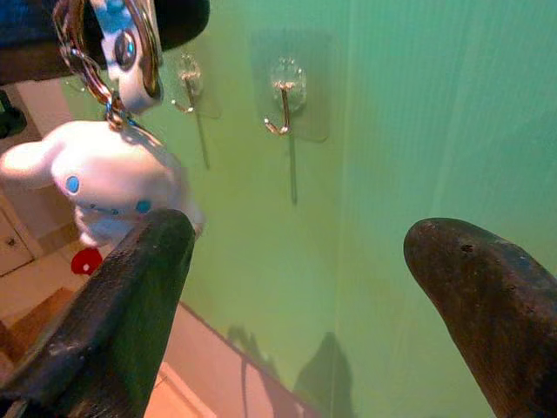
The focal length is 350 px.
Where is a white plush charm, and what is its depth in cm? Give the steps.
Pixel: (118, 176)
Edges: (93, 122), (107, 244)
Span in the image = √((107 − 93)² + (244 − 122)²) = 123 px
Physical span ≈ 3.8 cm
Depth = focal length × physical span ÷ span in the image = 350 × 3.8 ÷ 123 = 10.8 cm
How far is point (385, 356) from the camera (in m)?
0.24
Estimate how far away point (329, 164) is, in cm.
20.2
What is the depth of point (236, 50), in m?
0.22
